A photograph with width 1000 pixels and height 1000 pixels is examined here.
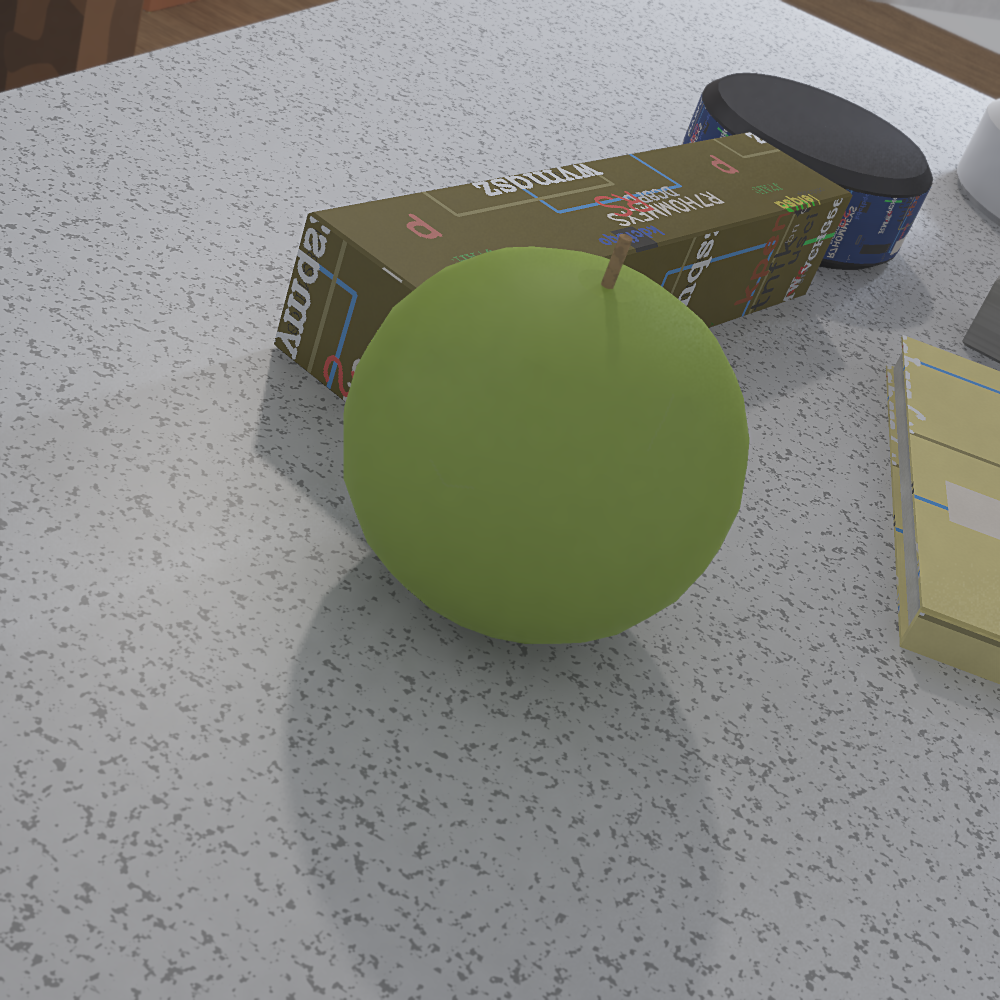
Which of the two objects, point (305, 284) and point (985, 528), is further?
point (985, 528)

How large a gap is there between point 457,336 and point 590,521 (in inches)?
1.60

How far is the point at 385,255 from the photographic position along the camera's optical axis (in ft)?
1.15

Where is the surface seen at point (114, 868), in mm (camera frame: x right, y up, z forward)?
(-60, -57, 241)

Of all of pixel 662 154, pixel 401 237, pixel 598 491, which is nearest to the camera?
pixel 598 491

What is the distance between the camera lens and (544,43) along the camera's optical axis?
625mm

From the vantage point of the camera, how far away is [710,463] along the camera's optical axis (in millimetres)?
281

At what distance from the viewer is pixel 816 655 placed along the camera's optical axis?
13.51 inches

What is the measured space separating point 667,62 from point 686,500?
42.1cm

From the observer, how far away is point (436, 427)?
273mm

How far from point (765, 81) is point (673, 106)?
0.06 meters

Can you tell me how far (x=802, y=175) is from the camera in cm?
47.9

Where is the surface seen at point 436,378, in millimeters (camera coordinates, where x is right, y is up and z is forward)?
(-11, 21, 275)

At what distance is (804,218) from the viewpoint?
463mm

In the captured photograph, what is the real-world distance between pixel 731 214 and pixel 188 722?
235mm

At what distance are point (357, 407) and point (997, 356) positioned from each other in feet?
0.94

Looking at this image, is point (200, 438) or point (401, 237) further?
point (401, 237)

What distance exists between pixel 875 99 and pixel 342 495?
18.04 inches

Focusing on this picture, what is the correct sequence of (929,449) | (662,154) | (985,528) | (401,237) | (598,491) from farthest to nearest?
1. (662,154)
2. (929,449)
3. (985,528)
4. (401,237)
5. (598,491)

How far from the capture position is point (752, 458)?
1.329 ft

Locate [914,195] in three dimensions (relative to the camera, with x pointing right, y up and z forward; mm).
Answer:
(138, 101, 518)

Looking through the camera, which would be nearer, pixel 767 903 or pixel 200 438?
pixel 767 903

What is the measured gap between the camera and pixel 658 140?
1.887 ft
